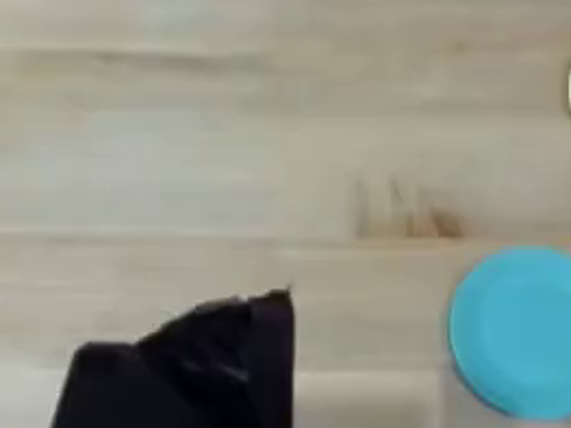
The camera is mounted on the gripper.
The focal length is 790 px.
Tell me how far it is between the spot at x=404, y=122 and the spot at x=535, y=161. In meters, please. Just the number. 0.10
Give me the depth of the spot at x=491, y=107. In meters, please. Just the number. 0.57
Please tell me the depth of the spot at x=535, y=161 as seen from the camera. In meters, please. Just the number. 0.56
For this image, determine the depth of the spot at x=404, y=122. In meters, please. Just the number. 0.57
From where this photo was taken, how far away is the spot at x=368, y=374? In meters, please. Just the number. 0.51
